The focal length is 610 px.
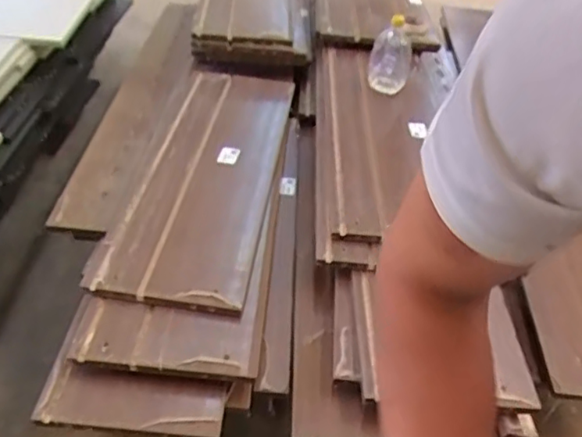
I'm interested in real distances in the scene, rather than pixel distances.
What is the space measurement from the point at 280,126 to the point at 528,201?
51.17 inches

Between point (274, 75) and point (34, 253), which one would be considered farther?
point (274, 75)

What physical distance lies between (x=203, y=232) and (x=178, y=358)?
0.313m

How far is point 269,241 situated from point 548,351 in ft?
1.979

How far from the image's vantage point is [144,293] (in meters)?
1.032

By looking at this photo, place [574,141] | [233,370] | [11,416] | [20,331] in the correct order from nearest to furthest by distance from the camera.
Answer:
[574,141], [233,370], [11,416], [20,331]

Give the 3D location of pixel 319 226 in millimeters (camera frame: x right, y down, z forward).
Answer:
(59, 16, 1255)

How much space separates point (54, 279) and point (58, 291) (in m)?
0.038

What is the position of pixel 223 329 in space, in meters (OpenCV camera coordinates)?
(-0.113, 0.184, 1.009)

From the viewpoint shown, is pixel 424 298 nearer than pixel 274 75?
Yes

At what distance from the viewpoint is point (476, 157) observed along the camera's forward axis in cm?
33.5

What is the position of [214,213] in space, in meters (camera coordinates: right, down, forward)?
(-0.158, -0.011, 1.256)

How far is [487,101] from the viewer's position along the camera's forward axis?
0.313m

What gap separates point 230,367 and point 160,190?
0.480m

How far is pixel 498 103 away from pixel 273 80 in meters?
1.479

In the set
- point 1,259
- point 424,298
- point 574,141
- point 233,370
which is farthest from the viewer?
point 1,259

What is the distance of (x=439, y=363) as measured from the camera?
1.434 feet

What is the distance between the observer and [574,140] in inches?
10.85

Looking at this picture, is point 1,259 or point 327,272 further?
point 1,259

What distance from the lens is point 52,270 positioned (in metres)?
1.621

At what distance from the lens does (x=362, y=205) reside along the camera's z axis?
1.339m

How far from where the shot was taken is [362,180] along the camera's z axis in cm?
139.1

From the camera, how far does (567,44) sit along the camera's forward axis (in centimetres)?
26.0
